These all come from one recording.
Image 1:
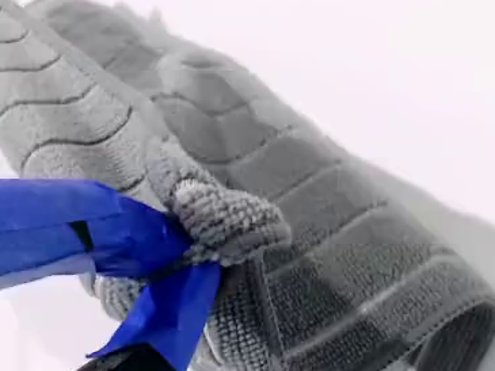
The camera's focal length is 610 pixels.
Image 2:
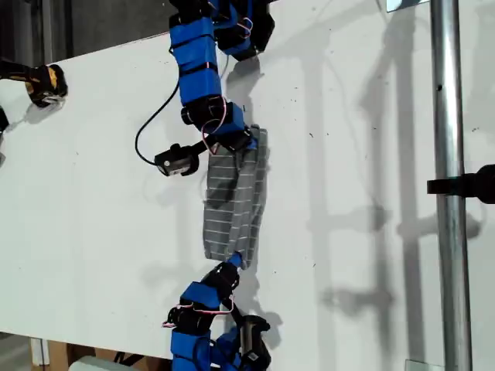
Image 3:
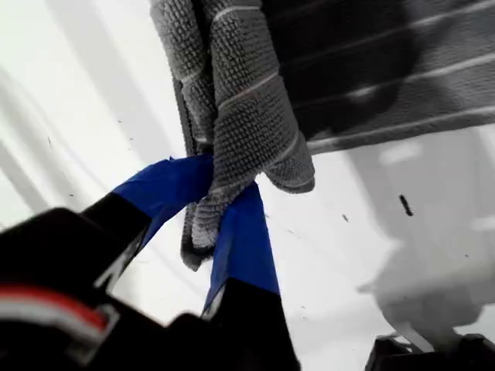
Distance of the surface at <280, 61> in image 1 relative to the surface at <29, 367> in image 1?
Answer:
Around 43.5 cm
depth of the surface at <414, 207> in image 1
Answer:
Around 20.4 cm
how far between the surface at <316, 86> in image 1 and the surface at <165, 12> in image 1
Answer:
Around 12.2 cm
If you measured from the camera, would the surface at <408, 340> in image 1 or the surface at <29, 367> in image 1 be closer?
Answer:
The surface at <408, 340> in image 1
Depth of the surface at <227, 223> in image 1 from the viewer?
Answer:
Around 13.2 cm
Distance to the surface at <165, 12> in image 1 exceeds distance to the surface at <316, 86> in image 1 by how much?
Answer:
Around 8.7 cm
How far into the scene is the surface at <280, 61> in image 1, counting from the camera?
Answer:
Around 25.1 cm
